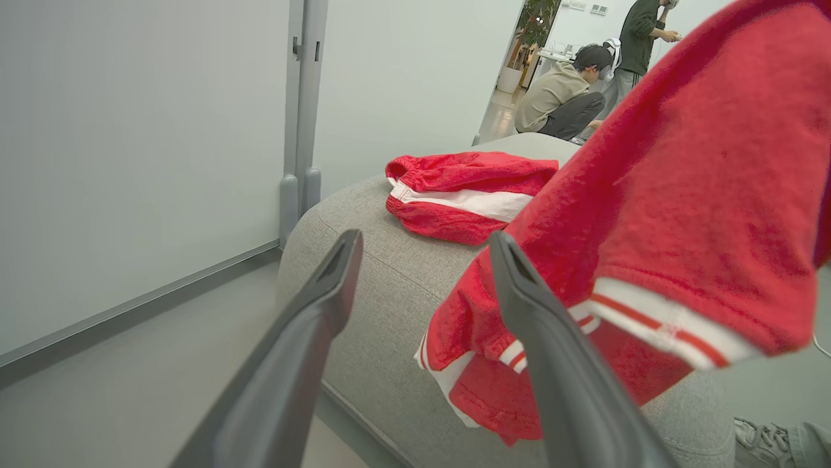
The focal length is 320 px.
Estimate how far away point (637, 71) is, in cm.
234.3
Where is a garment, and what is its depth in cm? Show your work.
Position in the image: (561, 85)
Edge pixels: (533, 81), (554, 108)
Apparent span = sqrt((554 - 533)^2 + (108 - 81)^2) = 34 px
Actual span ≈ 23.1 cm
Distance = focal length * actual span / apparent span = 320 * 23.1 / 34 = 217.4 cm
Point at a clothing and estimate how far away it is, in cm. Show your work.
Position in the image: (639, 23)
Edge pixels: (622, 26), (653, 40)
Apparent span = sqrt((653 - 622)^2 + (40 - 26)^2) = 34 px
Actual span ≈ 24.5 cm
Distance = focal length * actual span / apparent span = 320 * 24.5 / 34 = 230.6 cm
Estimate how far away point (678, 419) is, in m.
0.26
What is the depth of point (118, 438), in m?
0.40
